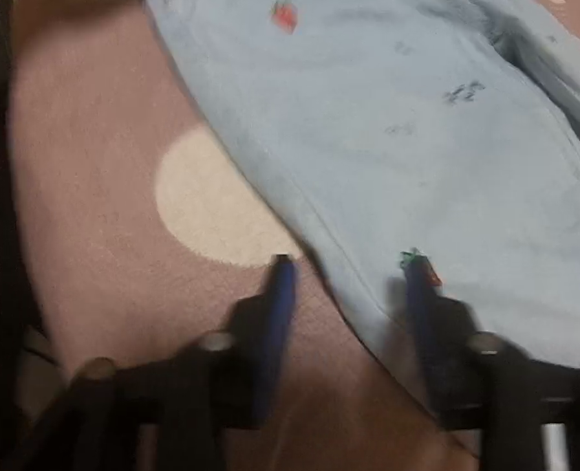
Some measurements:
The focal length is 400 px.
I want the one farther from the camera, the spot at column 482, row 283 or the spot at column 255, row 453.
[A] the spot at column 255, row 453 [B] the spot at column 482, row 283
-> [B]
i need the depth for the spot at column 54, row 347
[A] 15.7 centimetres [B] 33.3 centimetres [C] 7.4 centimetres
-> [A]
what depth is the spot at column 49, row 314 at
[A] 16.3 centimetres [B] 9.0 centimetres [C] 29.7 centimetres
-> [A]
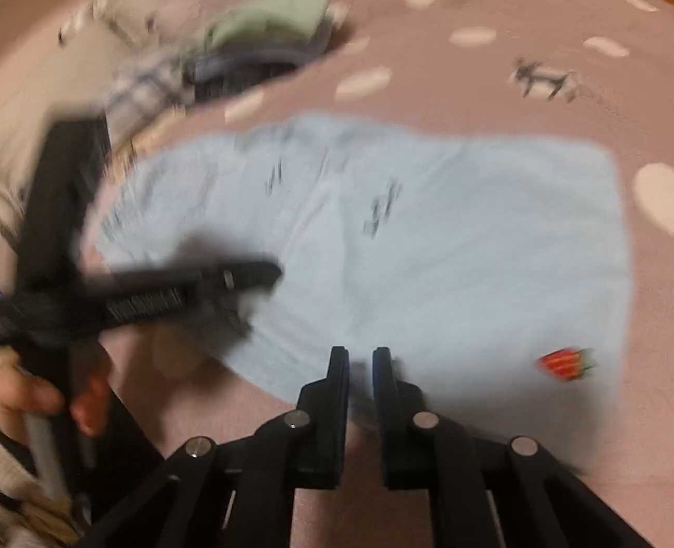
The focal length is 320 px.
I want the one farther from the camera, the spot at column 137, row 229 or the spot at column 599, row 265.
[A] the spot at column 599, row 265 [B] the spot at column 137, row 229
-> [B]
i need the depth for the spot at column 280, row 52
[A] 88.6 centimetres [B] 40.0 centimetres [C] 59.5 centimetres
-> [B]
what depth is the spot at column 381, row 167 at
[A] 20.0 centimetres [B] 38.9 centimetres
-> [A]
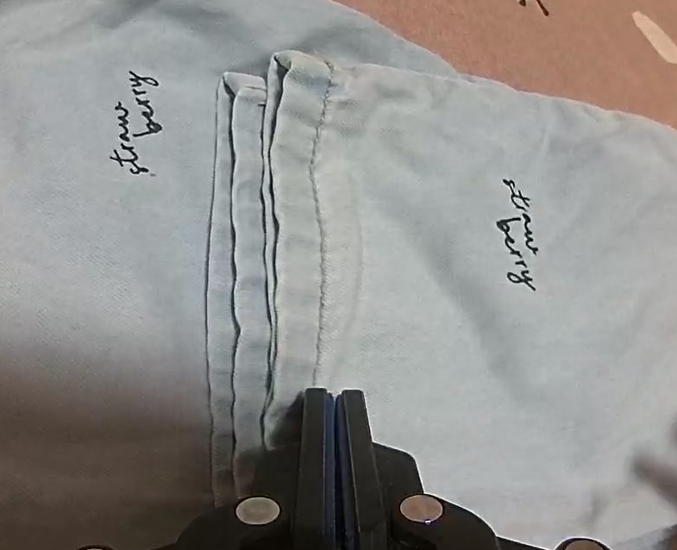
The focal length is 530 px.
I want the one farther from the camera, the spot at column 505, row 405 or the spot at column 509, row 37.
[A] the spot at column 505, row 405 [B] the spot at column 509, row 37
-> [B]
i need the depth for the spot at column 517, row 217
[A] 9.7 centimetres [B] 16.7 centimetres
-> [B]
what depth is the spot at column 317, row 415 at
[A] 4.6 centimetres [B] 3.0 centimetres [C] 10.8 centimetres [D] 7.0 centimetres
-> [C]
